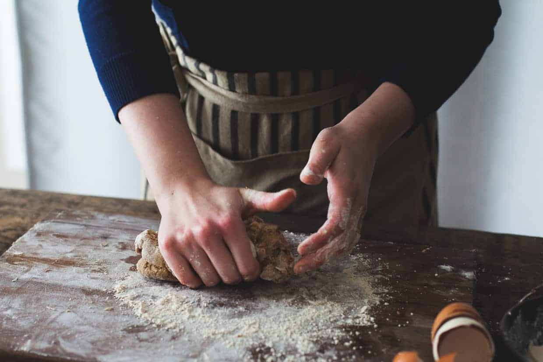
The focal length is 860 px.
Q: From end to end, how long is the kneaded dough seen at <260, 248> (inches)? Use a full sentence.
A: The estimate for the length of the kneaded dough seen at <260, 248> is 6.3 in.
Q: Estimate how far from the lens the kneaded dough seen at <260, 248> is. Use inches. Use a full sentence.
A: The camera sees the kneaded dough seen at <260, 248> at a depth of 34.8 in.
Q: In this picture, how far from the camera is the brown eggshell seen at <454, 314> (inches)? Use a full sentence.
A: Looking through the camera, the brown eggshell seen at <454, 314> is about 29.4 in away.
